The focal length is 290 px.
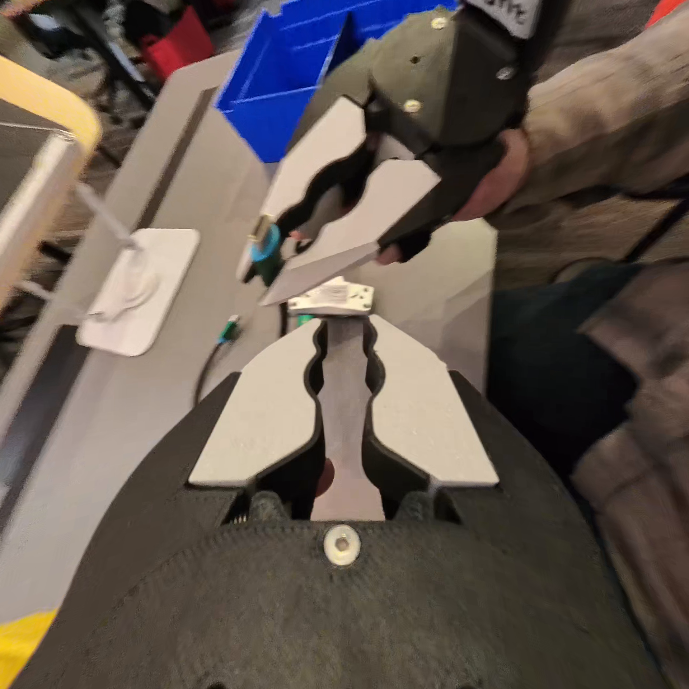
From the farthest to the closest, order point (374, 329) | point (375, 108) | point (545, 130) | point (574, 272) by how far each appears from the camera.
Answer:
point (574, 272), point (545, 130), point (375, 108), point (374, 329)

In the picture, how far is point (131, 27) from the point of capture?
78.92 inches

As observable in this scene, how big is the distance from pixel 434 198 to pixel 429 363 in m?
0.082

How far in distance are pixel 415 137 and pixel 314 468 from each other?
15.2 centimetres

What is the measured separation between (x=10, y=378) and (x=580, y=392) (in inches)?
33.10

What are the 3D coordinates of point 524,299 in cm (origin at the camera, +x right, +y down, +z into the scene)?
(21.6, -5.4, 34.6)

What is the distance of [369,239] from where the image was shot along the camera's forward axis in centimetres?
13.4

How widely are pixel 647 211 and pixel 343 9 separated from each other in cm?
111.9

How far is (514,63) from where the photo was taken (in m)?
0.128

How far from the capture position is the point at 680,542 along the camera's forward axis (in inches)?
7.66

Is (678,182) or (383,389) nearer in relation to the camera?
(383,389)

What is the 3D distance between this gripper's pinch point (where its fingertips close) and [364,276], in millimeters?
230

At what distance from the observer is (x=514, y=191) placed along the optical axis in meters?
0.189

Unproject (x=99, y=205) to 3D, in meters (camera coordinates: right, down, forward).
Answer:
(-0.347, -0.197, 0.409)

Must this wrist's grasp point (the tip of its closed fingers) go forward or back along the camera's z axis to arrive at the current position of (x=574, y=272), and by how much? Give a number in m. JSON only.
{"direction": "forward", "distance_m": 0.765}

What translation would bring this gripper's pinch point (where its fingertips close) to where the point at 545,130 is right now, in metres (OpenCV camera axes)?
(0.119, -0.117, 0.029)

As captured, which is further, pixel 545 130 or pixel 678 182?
pixel 678 182

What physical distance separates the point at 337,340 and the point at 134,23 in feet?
10.214

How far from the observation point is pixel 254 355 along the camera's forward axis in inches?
14.57

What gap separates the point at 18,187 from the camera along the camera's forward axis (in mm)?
317

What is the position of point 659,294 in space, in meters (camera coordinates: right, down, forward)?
(0.282, -0.045, 0.259)

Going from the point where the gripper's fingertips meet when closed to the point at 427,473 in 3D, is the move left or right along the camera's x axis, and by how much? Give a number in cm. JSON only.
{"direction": "right", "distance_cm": 1.8}

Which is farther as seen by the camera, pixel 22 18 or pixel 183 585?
pixel 22 18

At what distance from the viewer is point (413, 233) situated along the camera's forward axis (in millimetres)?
136

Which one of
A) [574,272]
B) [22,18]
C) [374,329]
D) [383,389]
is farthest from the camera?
[22,18]

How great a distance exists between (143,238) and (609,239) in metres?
1.318

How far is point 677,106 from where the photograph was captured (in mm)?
172
